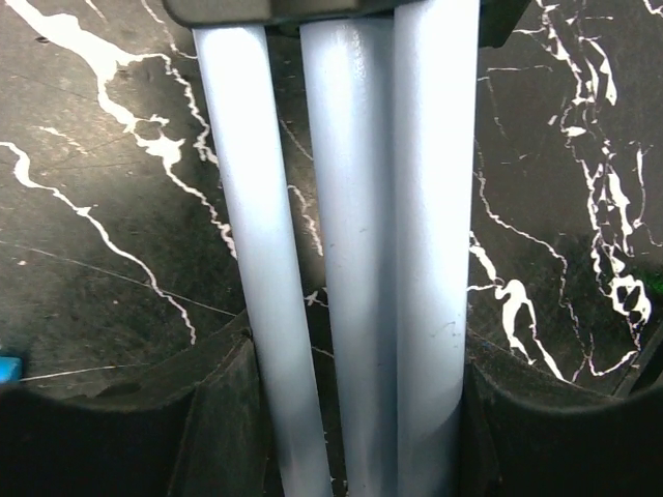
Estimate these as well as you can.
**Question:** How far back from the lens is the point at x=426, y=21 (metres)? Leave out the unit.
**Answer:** 0.072

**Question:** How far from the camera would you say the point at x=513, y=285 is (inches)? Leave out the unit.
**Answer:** 7.9

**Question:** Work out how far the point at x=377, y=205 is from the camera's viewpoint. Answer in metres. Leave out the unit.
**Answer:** 0.098

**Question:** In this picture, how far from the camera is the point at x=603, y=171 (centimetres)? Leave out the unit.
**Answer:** 21.9

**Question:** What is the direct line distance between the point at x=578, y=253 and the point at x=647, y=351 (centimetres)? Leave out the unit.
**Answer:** 9.4

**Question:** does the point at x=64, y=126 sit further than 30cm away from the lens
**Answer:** No.

